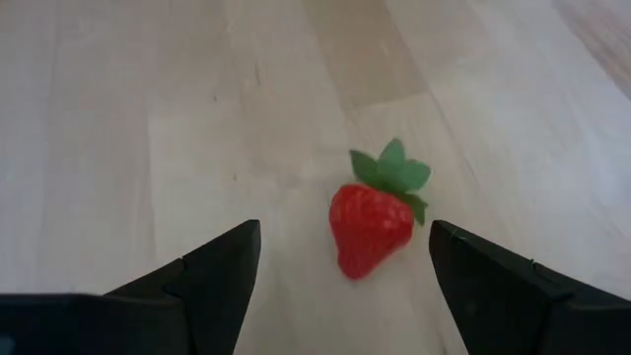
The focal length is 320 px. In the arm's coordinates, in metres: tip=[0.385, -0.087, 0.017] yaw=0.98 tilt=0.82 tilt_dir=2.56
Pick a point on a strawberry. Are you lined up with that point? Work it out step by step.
Strawberry: at (370, 227)
Going straight down, the gripper lands at: (347, 237)
Gap right in the picture: about 0.007 m
Gap up in the picture: about 0.002 m
Picture right, in the arm's axes = (cos(yaw), sin(yaw)) = (cos(0.98), sin(0.98)) = (0.557, 0.830)
Picture up, in the arm's axes = (-sin(yaw), cos(yaw)) = (-0.830, 0.557)
Move = gap right * picture right + gap up * picture up = 0.007 * (0.557, 0.830) + 0.002 * (-0.830, 0.557) = (0.002, 0.007) m
New position = tip + move = (0.385, -0.087) + (0.002, 0.007) = (0.387, -0.080) m
Length of the move = sqrt(0.002^2 + 0.007^2) = 0.007 m
Lined up (within 0.02 m)? 0.007 < 0.02, so yes
